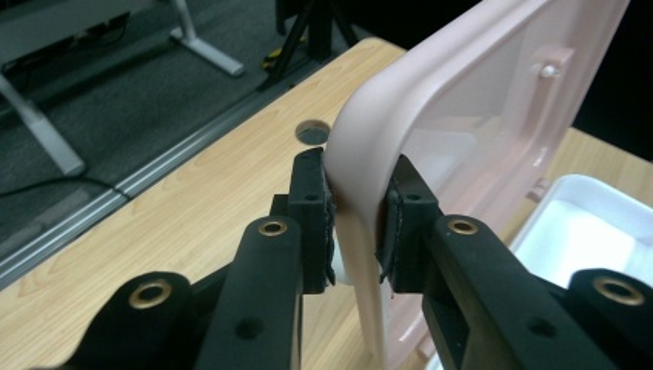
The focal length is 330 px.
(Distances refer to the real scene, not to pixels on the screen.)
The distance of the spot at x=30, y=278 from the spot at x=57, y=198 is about ninety-six centimetres.
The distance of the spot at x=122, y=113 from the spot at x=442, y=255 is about one hundred fifty-four centimetres.
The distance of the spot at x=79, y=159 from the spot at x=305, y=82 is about one hundred two centimetres.
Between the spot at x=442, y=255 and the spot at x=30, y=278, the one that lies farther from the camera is the spot at x=30, y=278.
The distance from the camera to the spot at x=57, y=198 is one hundred eight centimetres.
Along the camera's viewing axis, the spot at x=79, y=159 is one hundred thirteen centimetres out.
